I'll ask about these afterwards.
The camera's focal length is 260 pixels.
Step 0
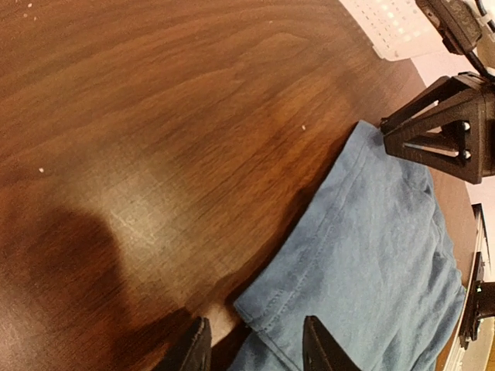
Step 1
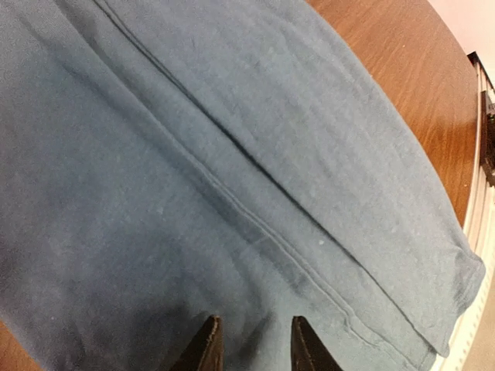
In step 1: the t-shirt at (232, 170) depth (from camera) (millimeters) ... 115
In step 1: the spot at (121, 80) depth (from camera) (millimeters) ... 100
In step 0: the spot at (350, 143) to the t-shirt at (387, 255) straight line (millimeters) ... 87
